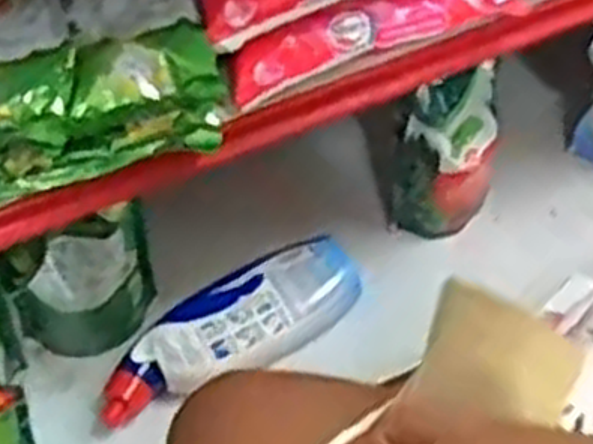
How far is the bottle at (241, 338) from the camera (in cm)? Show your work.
Endpoints: (99, 400), (359, 270)
True size ≈ 24.5 cm
Size in pixels = √((359 - 99)² + (400 - 270)²) = 291 px
Focal length ≈ 1110 px
Distance = focal length × true size / size in pixels = 1110 × 24.5 / 291 = 93.5 cm
